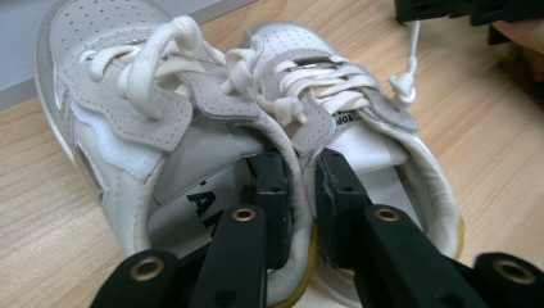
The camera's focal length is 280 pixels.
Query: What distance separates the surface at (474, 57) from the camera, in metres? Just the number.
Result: 0.227
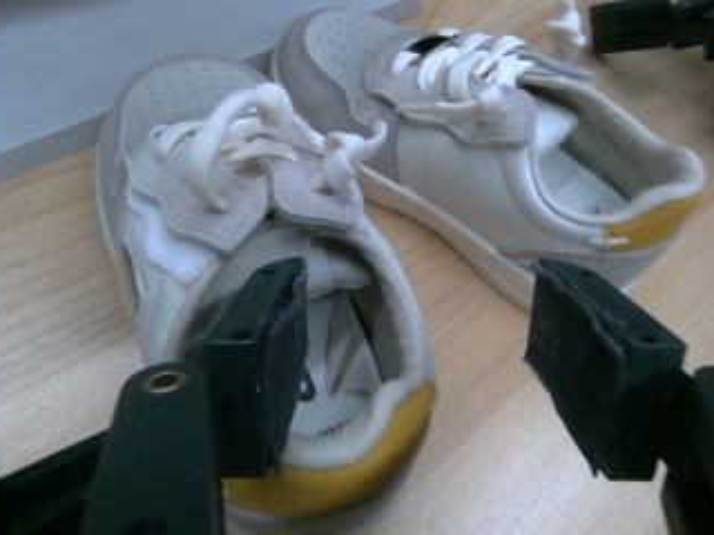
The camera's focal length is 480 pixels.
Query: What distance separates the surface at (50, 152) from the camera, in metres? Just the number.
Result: 0.175
